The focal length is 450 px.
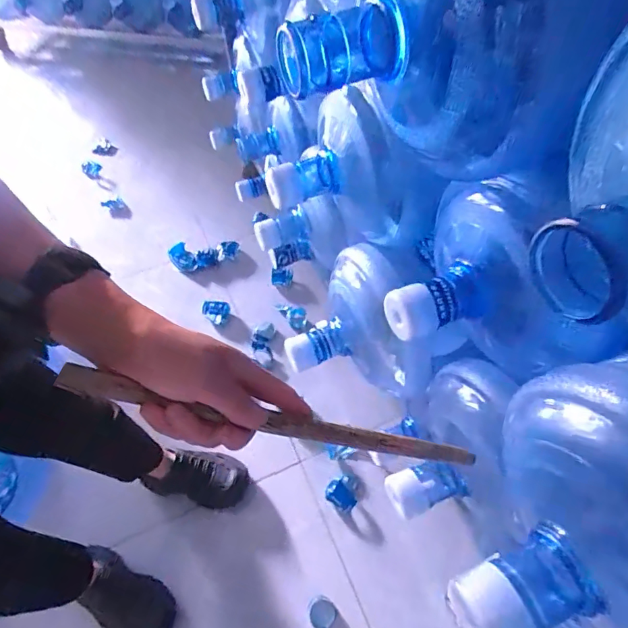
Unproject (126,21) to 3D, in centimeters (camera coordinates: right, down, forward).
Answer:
(-85.0, -132.7, 204.7)

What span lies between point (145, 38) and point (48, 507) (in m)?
2.004

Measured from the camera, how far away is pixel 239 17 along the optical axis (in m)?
0.921

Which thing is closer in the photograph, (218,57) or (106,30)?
(218,57)

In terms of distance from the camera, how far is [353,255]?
2.280 feet

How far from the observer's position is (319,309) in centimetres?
131.4

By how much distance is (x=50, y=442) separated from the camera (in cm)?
68.0

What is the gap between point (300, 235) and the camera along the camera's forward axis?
3.017 ft

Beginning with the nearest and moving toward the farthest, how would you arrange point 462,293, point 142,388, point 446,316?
point 142,388 < point 446,316 < point 462,293

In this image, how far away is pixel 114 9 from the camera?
2031mm

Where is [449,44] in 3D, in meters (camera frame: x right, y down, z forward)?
(0.114, -0.226, 0.380)

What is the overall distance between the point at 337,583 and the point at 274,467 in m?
0.274

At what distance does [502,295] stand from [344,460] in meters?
0.666

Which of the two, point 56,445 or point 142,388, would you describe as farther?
point 56,445

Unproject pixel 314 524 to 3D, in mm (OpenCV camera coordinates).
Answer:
(0, 468, 1005)

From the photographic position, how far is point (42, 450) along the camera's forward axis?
67.4 centimetres

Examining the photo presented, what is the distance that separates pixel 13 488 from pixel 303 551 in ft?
2.081

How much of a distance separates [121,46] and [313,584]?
237.5 centimetres

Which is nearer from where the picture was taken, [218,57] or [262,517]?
[262,517]

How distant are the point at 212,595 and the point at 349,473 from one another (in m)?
0.382

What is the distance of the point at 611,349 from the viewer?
1.657 feet

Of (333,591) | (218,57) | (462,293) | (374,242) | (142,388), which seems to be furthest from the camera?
(218,57)

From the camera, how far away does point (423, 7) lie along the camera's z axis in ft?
1.134
